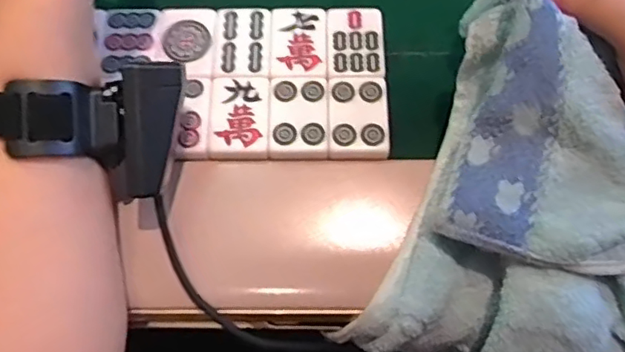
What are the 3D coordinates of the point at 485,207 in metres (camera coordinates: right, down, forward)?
(0.085, 0.015, 0.292)

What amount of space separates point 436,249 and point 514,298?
4.6 centimetres

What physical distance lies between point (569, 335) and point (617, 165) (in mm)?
86

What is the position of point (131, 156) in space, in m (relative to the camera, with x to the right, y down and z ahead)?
(-0.092, -0.011, 0.299)

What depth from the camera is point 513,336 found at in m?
0.307

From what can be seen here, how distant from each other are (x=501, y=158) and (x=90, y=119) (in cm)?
20.6

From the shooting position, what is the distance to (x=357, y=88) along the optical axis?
14.02 inches

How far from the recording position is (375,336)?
13.70 inches

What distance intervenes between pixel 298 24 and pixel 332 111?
0.066 m

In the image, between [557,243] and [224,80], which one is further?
[224,80]

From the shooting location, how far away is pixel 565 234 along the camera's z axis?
28.1cm

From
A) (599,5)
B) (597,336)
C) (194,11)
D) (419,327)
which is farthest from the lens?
(194,11)

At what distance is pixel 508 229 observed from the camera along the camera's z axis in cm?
29.1

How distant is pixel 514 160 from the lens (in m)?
0.288

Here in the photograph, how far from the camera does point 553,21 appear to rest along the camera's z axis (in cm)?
26.6

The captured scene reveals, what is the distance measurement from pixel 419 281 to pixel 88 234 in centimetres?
17.4

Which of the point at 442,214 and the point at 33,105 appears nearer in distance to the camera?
the point at 33,105

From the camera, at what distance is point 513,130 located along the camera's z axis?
0.944ft

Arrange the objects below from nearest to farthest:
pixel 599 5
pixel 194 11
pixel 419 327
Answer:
pixel 599 5
pixel 419 327
pixel 194 11

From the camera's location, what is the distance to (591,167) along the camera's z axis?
280mm

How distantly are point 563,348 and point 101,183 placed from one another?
24.7cm

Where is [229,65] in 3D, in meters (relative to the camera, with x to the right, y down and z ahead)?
(-0.052, -0.069, 0.362)
